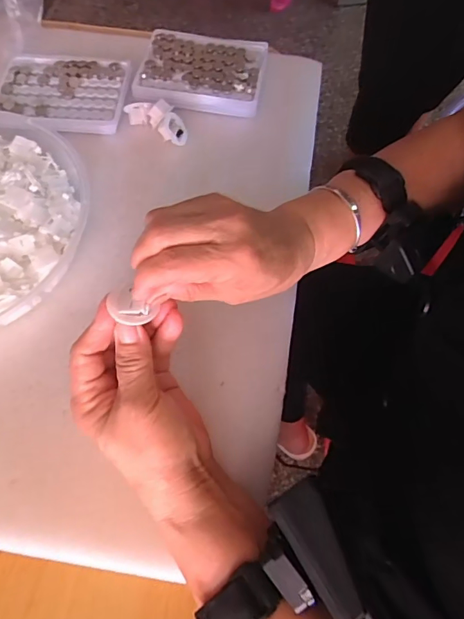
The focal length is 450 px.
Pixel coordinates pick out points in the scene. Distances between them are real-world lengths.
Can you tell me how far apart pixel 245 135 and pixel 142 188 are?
0.404ft

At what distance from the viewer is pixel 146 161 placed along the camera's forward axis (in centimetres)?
43.7

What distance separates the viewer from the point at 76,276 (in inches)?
15.52

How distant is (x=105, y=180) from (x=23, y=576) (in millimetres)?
314

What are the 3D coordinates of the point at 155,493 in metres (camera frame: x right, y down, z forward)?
(-0.045, 0.109, 0.280)

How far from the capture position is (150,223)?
267 mm

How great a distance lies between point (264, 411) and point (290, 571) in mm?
112

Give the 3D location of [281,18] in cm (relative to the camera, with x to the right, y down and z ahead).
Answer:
(19.2, -111.9, 163.8)

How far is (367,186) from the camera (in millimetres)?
343

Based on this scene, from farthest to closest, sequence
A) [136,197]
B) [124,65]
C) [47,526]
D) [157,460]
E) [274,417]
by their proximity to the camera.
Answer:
1. [124,65]
2. [136,197]
3. [274,417]
4. [47,526]
5. [157,460]

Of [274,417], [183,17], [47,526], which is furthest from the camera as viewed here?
[183,17]

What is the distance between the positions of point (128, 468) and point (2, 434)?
0.381ft

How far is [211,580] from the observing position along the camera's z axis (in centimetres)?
26.8

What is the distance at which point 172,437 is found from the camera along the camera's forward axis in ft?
0.92

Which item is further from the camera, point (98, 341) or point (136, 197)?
point (136, 197)

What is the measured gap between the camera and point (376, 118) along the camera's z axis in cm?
102.7

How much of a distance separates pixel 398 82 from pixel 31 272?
36.34 inches

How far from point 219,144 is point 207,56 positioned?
10.3cm

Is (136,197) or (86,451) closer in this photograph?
(86,451)

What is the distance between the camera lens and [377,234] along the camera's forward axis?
0.35 m

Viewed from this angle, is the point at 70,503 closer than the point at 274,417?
Yes

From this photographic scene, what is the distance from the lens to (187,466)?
0.936ft

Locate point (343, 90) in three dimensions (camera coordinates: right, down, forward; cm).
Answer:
(38.2, -75.0, 147.4)
